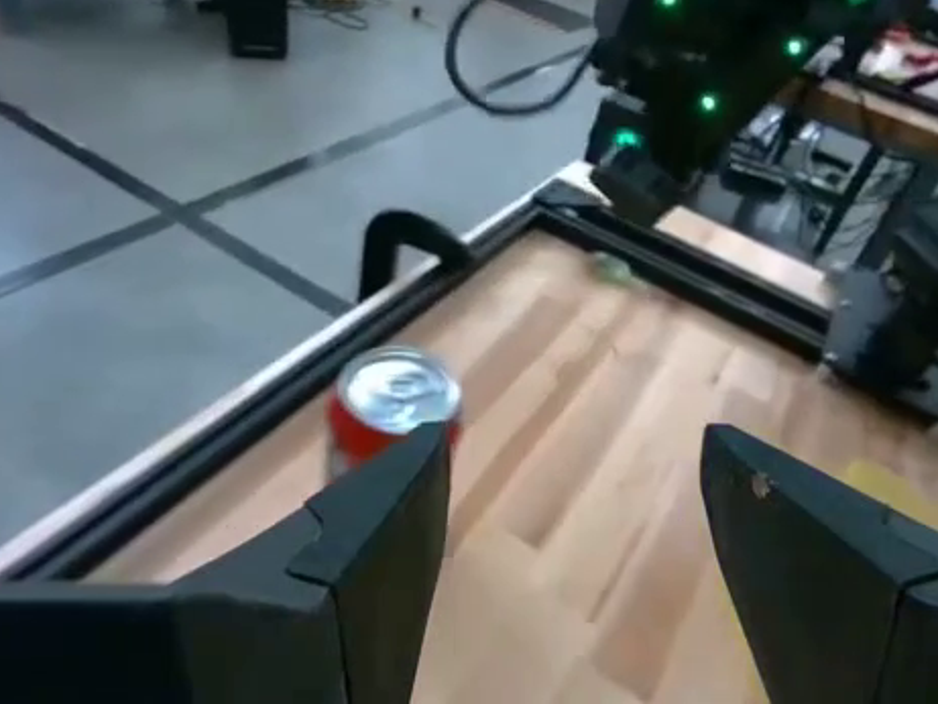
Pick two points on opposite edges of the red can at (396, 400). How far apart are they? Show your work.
Actual span ≈ 6.0 cm
Edges: (331, 420), (456, 383)
Span in pixels = √((456 − 331)² + (420 − 383)²) = 130 px
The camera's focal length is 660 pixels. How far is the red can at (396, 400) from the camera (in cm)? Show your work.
Distance from the camera = focal length × actual span / span in pixels = 660 × 6.0 / 130 = 30.5 cm
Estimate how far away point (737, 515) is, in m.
0.091
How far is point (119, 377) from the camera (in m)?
1.495
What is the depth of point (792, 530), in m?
0.077
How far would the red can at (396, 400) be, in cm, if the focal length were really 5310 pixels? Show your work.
Distance from the camera = focal length × actual span / span in pixels = 5310 × 6.0 / 130 = 245.1 cm
